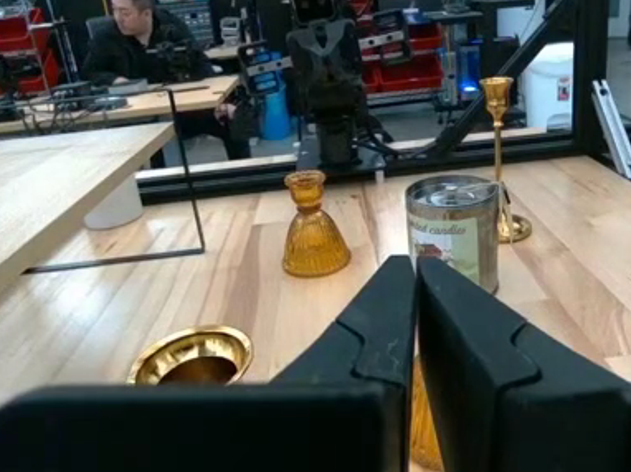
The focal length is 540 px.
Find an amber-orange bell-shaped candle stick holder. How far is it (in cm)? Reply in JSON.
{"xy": [316, 246], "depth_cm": 51.1}
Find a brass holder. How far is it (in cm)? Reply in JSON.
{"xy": [514, 225], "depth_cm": 56.4}
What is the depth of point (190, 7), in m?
4.606
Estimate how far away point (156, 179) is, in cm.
78.6
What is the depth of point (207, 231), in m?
0.647
